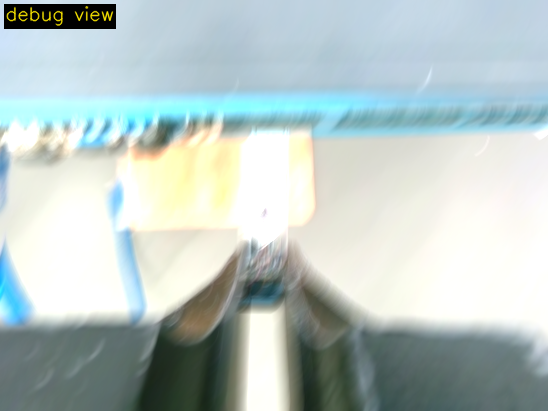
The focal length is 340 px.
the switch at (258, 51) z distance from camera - 4.7 in
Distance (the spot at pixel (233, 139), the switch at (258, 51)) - 11.7 in
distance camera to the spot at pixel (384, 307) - 16.8 in
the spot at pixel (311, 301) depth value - 3.6 in
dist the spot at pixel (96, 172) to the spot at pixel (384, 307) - 15.4 in
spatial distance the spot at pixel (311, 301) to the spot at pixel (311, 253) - 13.1 in
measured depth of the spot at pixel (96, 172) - 15.6 in
